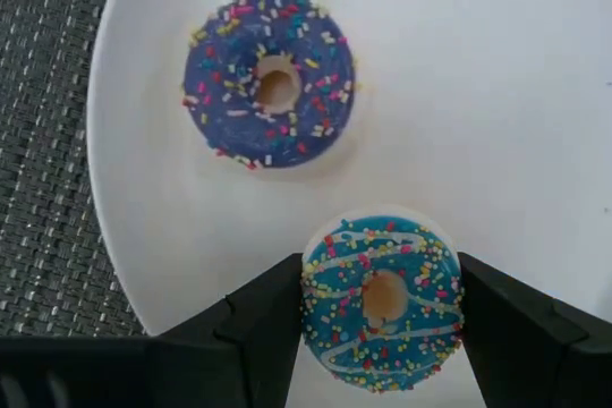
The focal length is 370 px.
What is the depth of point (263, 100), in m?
0.094
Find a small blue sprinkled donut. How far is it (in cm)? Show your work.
Location: (265, 37)
Edge pixels: (184, 84), (354, 84)
Size in pixels = 354 - 184 = 170 px
Actual size ≈ 4.3 cm
Distance = focal length · actual size / size in pixels = 370 · 4.3 / 170 = 9.4 cm
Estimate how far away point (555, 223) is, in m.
0.114
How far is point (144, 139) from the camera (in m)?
0.090
